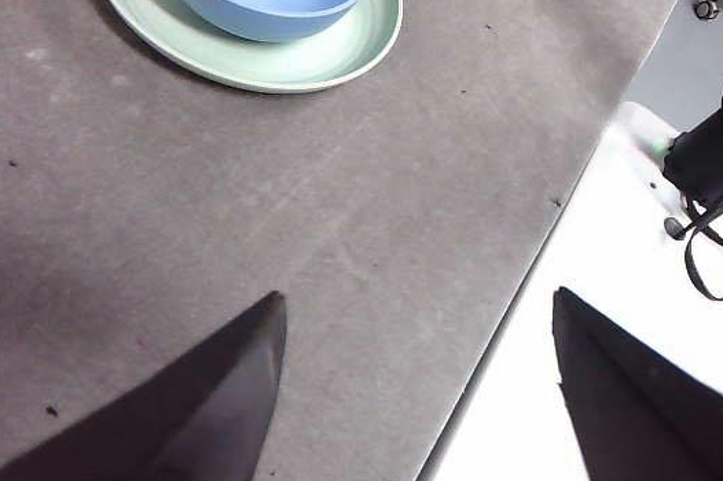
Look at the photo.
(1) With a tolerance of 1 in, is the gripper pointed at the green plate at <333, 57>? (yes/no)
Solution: no
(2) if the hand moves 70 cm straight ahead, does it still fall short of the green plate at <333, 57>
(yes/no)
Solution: no
